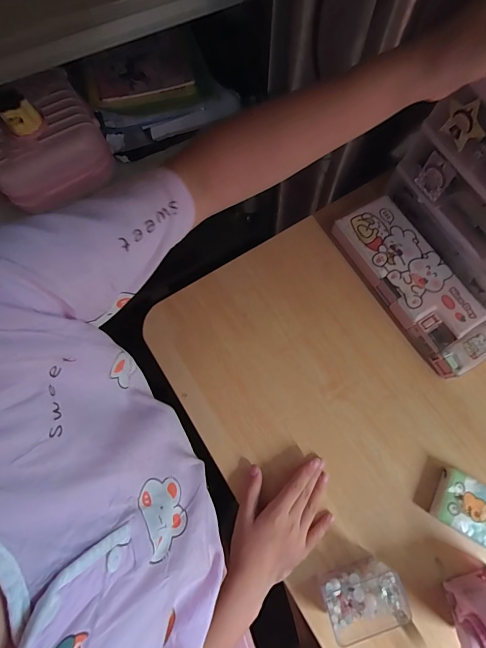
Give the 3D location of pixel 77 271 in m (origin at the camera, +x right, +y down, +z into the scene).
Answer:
(-0.094, -0.031, 0.203)

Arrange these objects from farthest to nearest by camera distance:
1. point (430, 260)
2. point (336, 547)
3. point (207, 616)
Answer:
point (430, 260) > point (336, 547) > point (207, 616)

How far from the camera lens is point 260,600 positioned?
339mm

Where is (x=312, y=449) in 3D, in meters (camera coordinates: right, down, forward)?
(0.080, 0.142, 0.399)

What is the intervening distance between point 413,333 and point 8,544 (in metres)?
0.411

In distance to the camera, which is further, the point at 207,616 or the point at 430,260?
the point at 430,260

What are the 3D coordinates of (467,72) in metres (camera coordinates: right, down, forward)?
(0.140, -0.157, 0.200)

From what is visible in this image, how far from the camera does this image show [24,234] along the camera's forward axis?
0.188 m

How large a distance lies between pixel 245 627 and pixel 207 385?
228 mm

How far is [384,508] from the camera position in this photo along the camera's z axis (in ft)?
1.245

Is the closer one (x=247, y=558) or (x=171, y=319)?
(x=247, y=558)

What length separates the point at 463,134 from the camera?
0.325 metres

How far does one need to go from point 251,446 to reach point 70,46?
60.0 centimetres

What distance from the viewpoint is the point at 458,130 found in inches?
12.90

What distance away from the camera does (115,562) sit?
0.213 meters

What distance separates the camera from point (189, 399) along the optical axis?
16.42 inches

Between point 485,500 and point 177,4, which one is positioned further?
point 177,4

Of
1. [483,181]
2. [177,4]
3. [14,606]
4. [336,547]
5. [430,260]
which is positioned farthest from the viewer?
[177,4]

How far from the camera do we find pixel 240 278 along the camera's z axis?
0.454 meters

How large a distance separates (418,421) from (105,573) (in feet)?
1.131

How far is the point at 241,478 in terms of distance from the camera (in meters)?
0.384

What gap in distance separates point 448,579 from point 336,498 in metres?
0.130

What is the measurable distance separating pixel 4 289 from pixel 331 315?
1.128 ft
